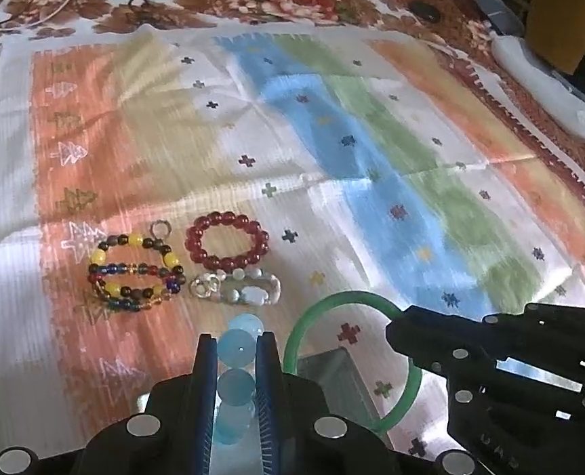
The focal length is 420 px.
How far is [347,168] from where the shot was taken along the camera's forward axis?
490mm

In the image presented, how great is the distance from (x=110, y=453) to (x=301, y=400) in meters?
0.043

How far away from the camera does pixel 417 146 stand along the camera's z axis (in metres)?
0.582

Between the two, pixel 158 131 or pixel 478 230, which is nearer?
pixel 158 131

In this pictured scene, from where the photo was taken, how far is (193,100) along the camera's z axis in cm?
51.4

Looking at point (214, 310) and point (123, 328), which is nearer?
point (123, 328)

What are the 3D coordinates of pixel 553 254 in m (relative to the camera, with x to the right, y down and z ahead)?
(0.378, 0.022, 0.515)

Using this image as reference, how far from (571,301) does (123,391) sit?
53.7 centimetres

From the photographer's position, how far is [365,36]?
83.1cm

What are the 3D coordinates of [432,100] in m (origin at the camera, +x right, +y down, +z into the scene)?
(0.264, -0.250, 0.713)

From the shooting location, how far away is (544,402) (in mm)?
121

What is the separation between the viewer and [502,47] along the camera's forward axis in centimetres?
97.1

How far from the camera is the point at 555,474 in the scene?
0.292 ft

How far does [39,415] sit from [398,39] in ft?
3.149

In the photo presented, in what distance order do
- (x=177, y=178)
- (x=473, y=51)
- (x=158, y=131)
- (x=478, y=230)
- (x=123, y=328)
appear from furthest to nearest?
(x=473, y=51) > (x=478, y=230) > (x=158, y=131) > (x=177, y=178) > (x=123, y=328)

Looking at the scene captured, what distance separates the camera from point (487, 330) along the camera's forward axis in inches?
7.01

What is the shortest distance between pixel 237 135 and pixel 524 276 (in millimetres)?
395

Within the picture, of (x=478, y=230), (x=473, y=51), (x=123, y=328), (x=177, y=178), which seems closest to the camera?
(x=123, y=328)

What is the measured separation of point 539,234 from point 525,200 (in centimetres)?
7.2

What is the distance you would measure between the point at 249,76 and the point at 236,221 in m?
0.294

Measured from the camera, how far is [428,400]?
31.3cm

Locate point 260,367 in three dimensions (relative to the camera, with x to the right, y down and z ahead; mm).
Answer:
(-8, 35, 108)

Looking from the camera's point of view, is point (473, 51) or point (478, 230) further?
point (473, 51)
